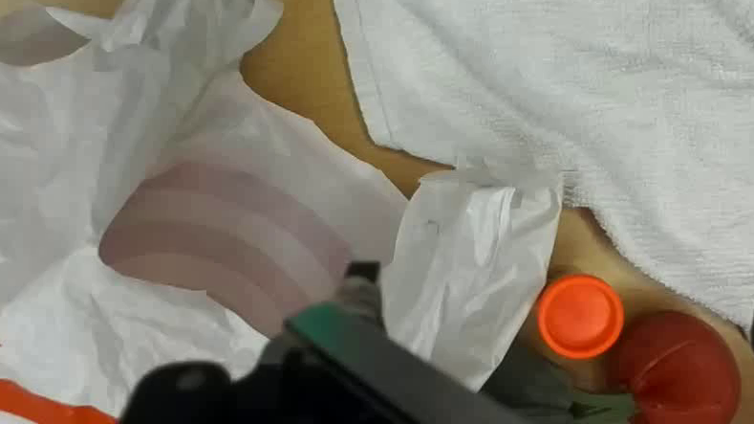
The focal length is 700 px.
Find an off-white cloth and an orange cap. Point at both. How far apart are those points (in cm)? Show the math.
Off-white cloth: at (603, 44), depth: about 44.7 cm
Orange cap: at (577, 302), depth: about 43.6 cm
Gap in the image plane: about 16.4 cm
Depth gap = 44.7 - 43.6 = 1.1 cm
Total distance = sqrt(gap in the image plane^2 + depth gap^2) = sqrt(16.4^2 + 1.1^2) = 16.4 cm
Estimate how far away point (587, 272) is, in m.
0.474
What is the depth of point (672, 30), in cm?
44.3
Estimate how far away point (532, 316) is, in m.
0.469
